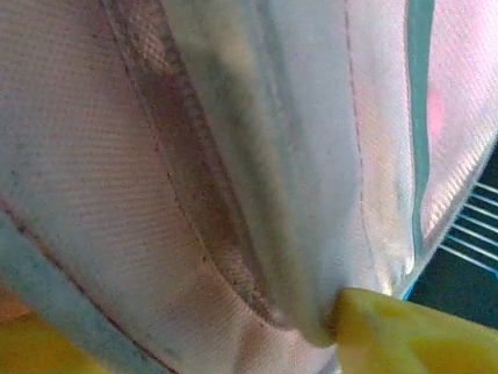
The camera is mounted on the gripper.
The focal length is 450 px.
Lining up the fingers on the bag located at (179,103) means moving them 9 mm to the left and 47 mm up.
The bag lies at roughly 68 mm from the camera.
